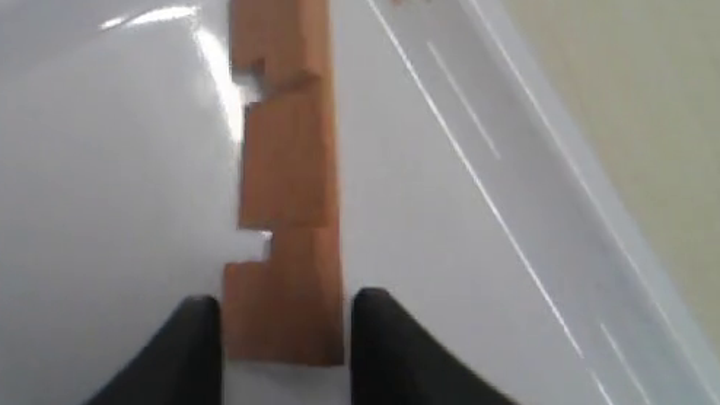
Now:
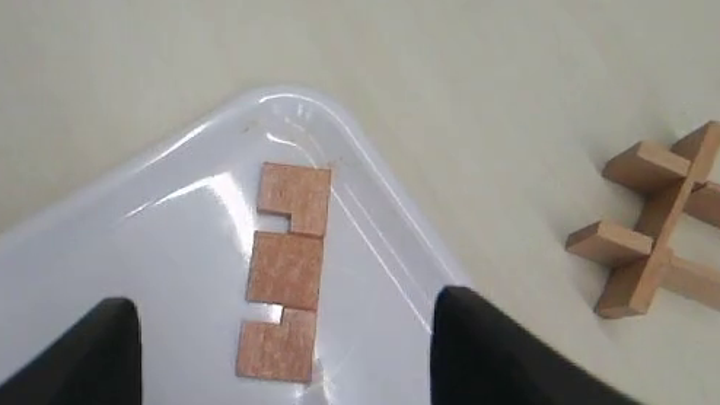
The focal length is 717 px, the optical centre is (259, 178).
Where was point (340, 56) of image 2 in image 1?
out of view
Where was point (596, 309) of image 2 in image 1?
out of view
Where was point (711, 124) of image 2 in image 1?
out of view
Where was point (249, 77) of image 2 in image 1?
out of view
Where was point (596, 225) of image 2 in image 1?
out of view
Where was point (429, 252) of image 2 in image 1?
[561, 163]
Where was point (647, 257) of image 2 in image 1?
out of view
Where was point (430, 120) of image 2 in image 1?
out of view
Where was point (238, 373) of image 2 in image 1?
hidden
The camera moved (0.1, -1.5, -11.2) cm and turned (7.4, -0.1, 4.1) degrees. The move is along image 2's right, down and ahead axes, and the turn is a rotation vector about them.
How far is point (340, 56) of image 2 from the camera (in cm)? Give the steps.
Same point in image 1: out of view, so can't triangulate
Estimated depth ≈ 28.4 cm
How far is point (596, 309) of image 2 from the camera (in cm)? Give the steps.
Same point in image 1: out of view, so can't triangulate
Estimated depth ≈ 25.6 cm
